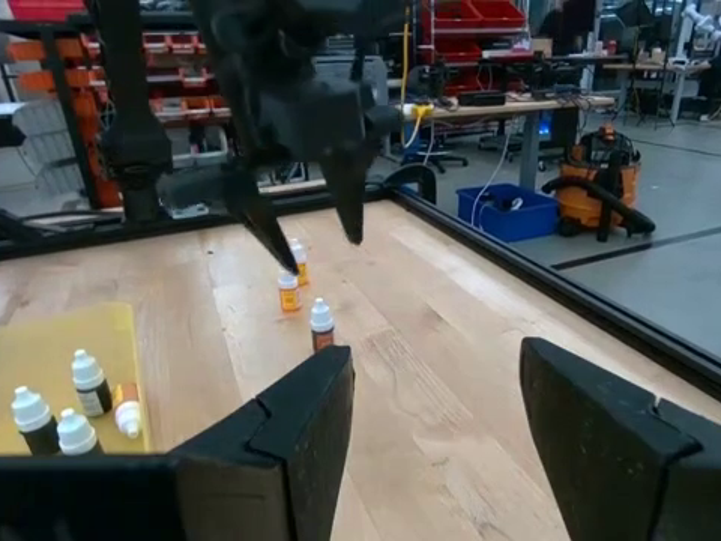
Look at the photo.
The remaining forward travel before the fingers are even with the dark food coloring bottle at 93,391 is 17.2 centimeters.
To be aimed dead at the dark food coloring bottle at 93,391, I should move in my camera view down.
Compared with the jaws, the dark food coloring bottle at 93,391 is off to the left.
For alignment with the small orange-banded bottle at 290,302, the direction of travel is left.
The forward offset of the small orange-banded bottle at 290,302 from the gripper's fingertips along the gripper's pointing direction is 33.1 centimeters.
